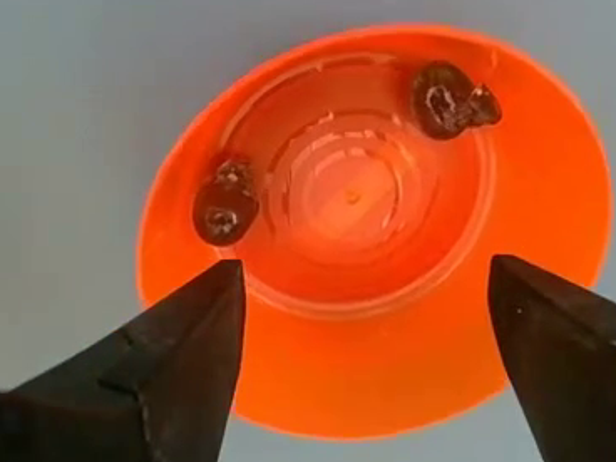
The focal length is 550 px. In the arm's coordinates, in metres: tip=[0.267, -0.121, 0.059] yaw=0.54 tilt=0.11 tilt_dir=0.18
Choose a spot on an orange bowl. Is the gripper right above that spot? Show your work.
Orange bowl: at (377, 216)
Going straight down, the gripper lands at: (327, 178)
Error right in the image ≈ 0.016 m
Error up in the image ≈ -0.014 m
Image right, in the arm's axes = (cos(yaw), sin(yaw)) = (cos(0.54), sin(0.54)) = (0.858, 0.514)
Image up, in the arm's axes = (-sin(yaw), cos(yaw)) = (-0.514, 0.858)
Move = error right × image right + error up × image up = 0.016 × (0.858, 0.514) + (-0.014) × (-0.514, 0.858) = (0.021, -0.004) m
Target = tip + move = (0.267, -0.121) + (0.021, -0.004) = (0.288, -0.125) m
Length of the move = √(0.021² + (-0.004)²) = 0.021 m
Lined up (within 0.02 m)? 0.021 ≥ 0.02, so no
